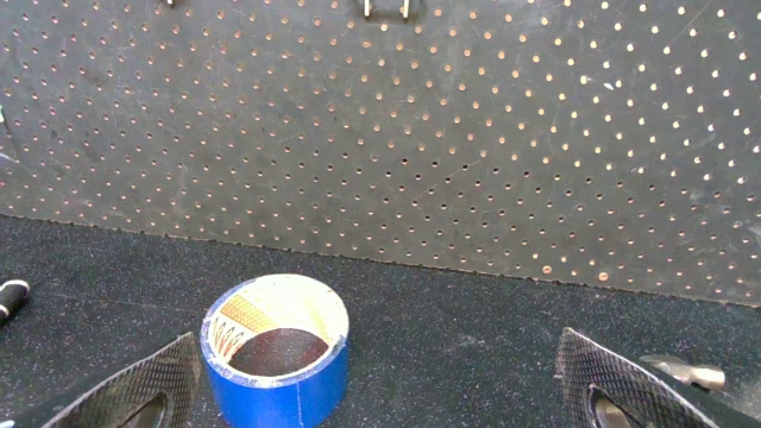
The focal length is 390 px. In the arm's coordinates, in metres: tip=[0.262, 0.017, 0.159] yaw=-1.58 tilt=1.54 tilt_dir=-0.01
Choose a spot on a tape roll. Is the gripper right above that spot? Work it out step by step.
Tape roll: at (278, 304)
Going straight down, the gripper lands: below the image
Error right in the image ≈ -0.067 m
Error up in the image ≈ 0.142 m
Image right, in the arm's axes = (cos(yaw), sin(yaw)) = (cos(-1.58), sin(-1.58)) = (-0.009, -1.000)
Image up, in the arm's axes = (-sin(yaw), cos(yaw)) = (1.000, -0.009)
Move = error right × image right + error up × image up = -0.067 × (-0.009, -1.000) + 0.142 × (1.000, -0.009) = (0.143, 0.066) m
Target = tip + move = (0.262, 0.017) + (0.143, 0.066) = (0.405, 0.083) m
Distance to move = √(0.143² + 0.066²) = 0.157 m
Lined up (within 0.02 m)? 0.157 ≥ 0.02, so no
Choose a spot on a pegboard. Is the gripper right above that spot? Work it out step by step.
Pegboard: at (514, 137)
Going straight down, the gripper lands: below the image
Error right in the image ≈ 0.107 m
Error up in the image ≈ 0.237 m
Image right, in the arm's axes = (cos(yaw), sin(yaw)) = (cos(-1.58), sin(-1.58)) = (-0.009, -1.000)
Image up, in the arm's axes = (-sin(yaw), cos(yaw)) = (1.000, -0.009)
Move = error right × image right + error up × image up = 0.107 × (-0.009, -1.000) + 0.237 × (1.000, -0.009) = (0.236, -0.109) m
Target = tip + move = (0.262, 0.017) + (0.236, -0.109) = (0.498, -0.092) m
Distance to move = √(0.236² + (-0.109)²) = 0.260 m
Lined up (within 0.02 m)? 0.260 ≥ 0.02, so no
